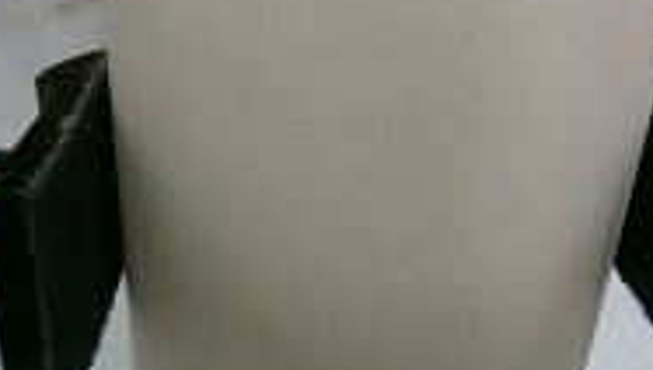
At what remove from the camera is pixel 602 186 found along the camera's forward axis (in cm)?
7.9

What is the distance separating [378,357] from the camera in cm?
7.8

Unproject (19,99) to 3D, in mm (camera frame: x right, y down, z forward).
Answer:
(-112, -31, 271)

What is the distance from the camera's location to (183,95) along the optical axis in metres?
0.071

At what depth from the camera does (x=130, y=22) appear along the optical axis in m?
0.075

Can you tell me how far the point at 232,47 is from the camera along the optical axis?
0.066 metres

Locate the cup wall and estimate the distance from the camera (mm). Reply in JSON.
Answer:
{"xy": [396, 127], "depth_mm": 66}

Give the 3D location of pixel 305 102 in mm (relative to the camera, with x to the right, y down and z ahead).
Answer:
(-2, -7, 66)

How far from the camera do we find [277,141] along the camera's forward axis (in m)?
0.068

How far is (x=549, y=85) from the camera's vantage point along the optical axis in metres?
0.067

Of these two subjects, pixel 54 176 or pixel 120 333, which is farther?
pixel 120 333

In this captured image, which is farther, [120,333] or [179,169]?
[120,333]

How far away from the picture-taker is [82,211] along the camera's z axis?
83 millimetres

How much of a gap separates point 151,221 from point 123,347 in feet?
0.458

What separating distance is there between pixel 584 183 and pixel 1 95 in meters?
0.244

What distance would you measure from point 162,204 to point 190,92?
0.049 ft
